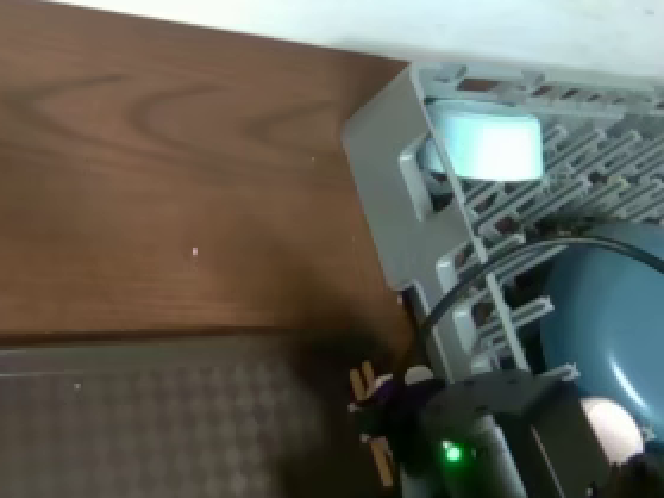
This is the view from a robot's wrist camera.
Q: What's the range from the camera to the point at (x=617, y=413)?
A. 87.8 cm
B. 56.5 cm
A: B
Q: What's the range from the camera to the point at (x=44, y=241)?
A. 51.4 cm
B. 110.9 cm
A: A
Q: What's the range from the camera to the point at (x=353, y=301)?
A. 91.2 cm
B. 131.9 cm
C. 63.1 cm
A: C
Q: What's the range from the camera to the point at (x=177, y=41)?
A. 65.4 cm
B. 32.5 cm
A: A
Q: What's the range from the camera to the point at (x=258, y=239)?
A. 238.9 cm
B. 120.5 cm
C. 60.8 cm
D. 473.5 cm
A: C
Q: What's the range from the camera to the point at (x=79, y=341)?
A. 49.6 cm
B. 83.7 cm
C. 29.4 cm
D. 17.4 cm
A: A
